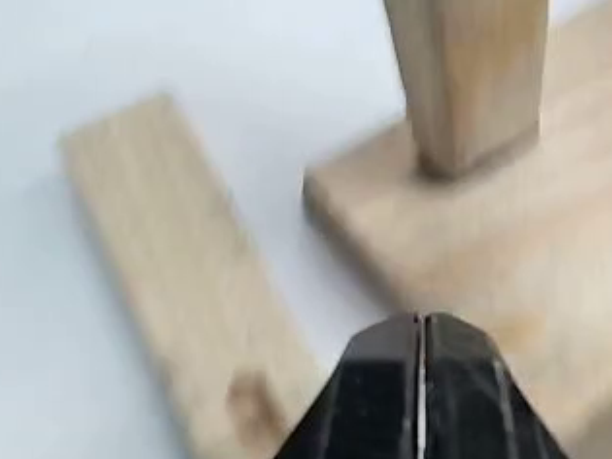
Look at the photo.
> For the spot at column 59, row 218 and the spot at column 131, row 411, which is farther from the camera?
The spot at column 59, row 218
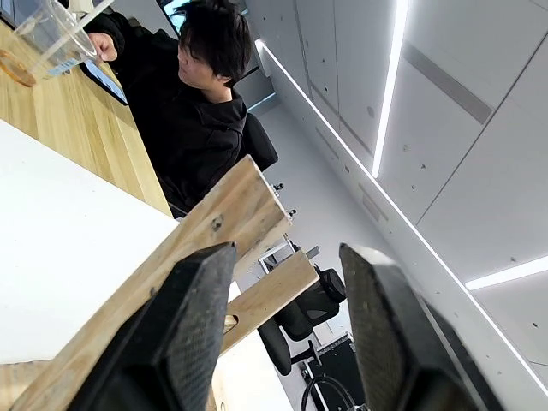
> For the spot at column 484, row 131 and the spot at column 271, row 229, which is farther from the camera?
The spot at column 484, row 131
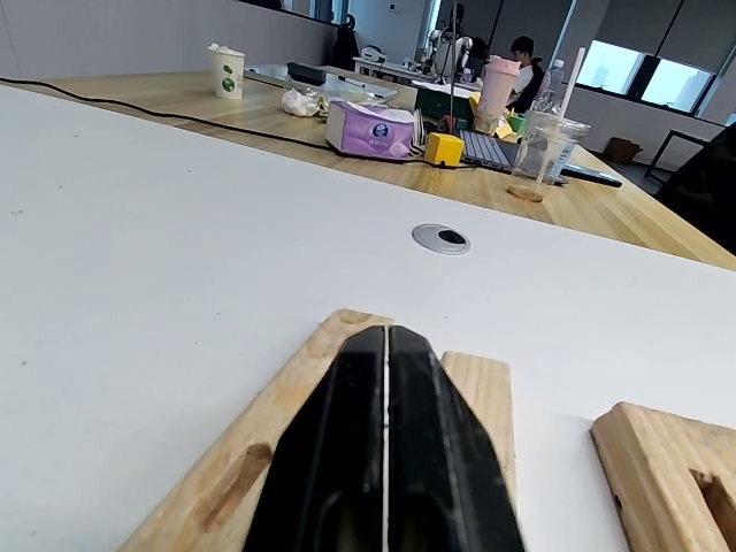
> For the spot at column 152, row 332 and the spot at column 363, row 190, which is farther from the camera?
The spot at column 363, row 190
